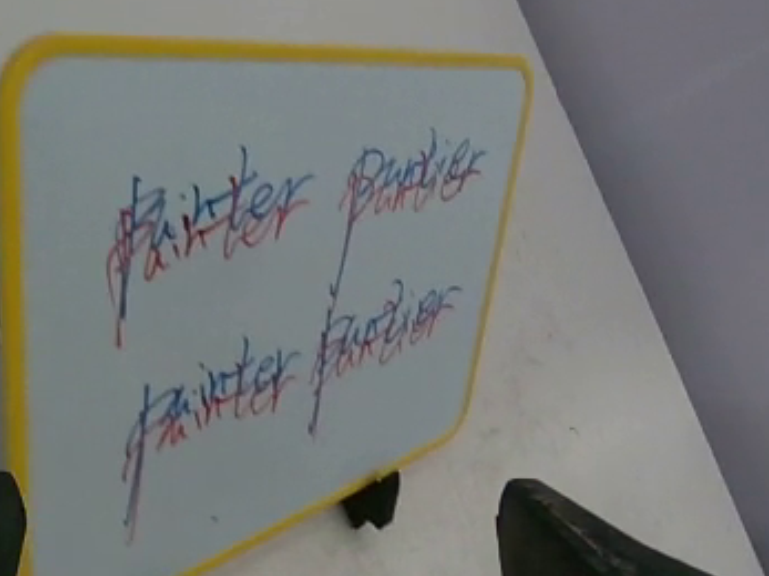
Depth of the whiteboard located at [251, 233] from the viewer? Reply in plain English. Roughly 0.322m.
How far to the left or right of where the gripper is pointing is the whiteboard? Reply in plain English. My estimate is 0.009m left.
